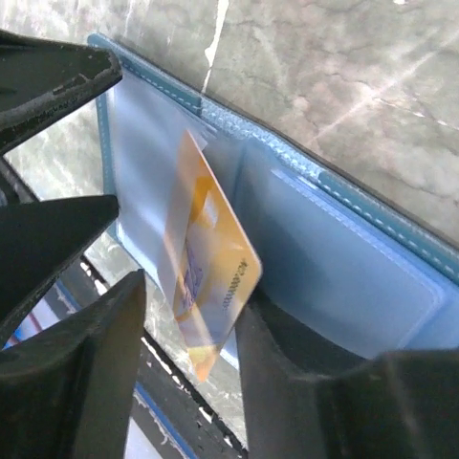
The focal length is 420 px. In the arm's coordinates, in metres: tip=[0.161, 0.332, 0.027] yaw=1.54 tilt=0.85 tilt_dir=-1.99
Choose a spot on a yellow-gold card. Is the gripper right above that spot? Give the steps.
Yellow-gold card: at (212, 258)
Spot straight below the gripper: (192, 277)
Error right in the image ≈ 0.012 m
Error up in the image ≈ 0.014 m
Image right, in the arm's axes = (cos(yaw), sin(yaw)) = (cos(1.54), sin(1.54)) = (0.031, 1.000)
Image up, in the arm's axes = (-sin(yaw), cos(yaw)) = (-1.000, 0.031)
Move = error right * image right + error up * image up = 0.012 * (0.031, 1.000) + 0.014 * (-1.000, 0.031) = (-0.014, 0.012) m
Goal = tip + move = (0.161, 0.332) + (-0.014, 0.012) = (0.147, 0.344) m
Length of the move = sqrt((-0.014)^2 + 0.012^2) = 0.018 m
Lined up (within 0.02 m)? 0.018 < 0.02, so yes
